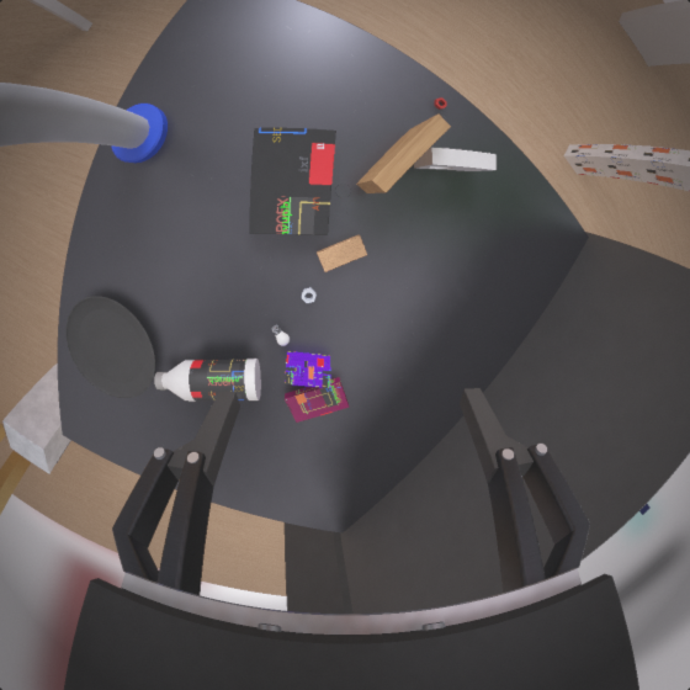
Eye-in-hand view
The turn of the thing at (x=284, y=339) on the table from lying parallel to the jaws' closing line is 62°.
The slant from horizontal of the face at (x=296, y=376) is 68°.
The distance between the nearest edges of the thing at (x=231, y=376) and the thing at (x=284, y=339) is 4.3 centimeters.
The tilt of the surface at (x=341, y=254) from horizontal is 0°.
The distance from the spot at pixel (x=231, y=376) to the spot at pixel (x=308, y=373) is 12.0 centimeters.
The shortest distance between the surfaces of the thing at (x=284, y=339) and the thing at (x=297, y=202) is 14.0 centimeters.
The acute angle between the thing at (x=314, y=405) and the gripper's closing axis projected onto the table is 15°.
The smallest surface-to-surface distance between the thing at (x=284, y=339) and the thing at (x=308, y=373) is 1.9 centimeters.
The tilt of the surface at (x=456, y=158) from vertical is 90°.
